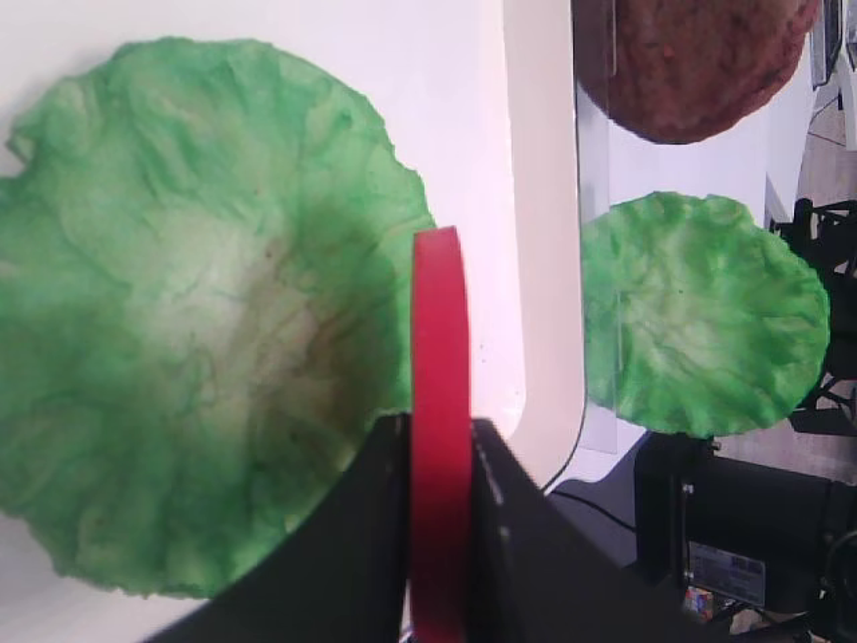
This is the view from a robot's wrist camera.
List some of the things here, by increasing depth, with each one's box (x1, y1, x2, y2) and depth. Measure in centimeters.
1. green lettuce leaf: [0, 39, 433, 596], 13.4 cm
2. white tray: [0, 0, 584, 643], 23.8 cm
3. brown meat patty: [574, 0, 818, 143], 24.1 cm
4. green lettuce leaf: [581, 193, 829, 437], 29.7 cm

